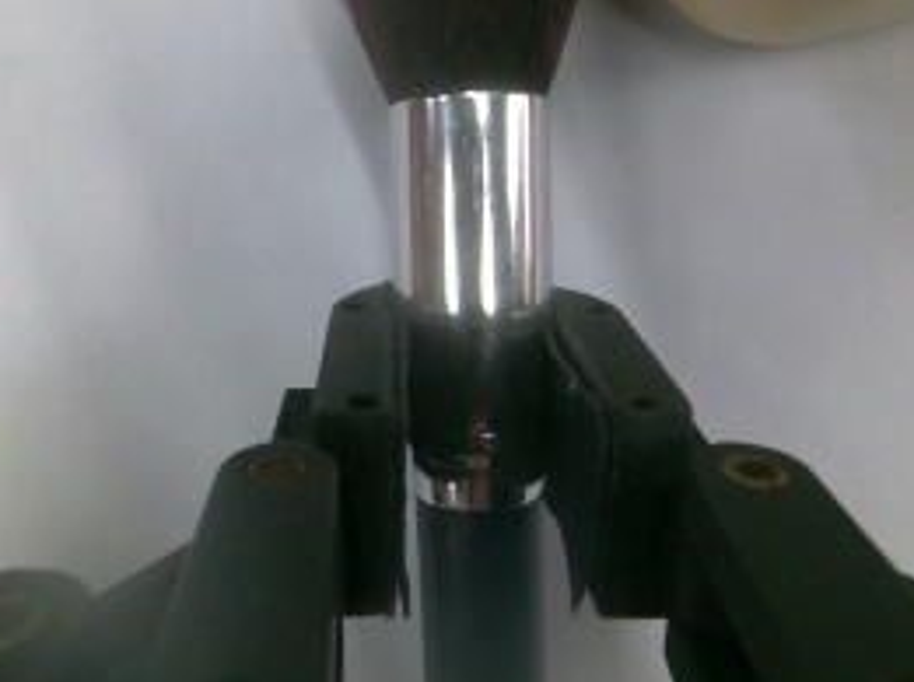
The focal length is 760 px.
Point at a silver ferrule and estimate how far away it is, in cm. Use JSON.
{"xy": [471, 274], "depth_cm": 8.5}
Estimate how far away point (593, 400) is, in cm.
7.5
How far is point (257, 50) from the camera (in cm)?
12.3
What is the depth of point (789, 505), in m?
0.063
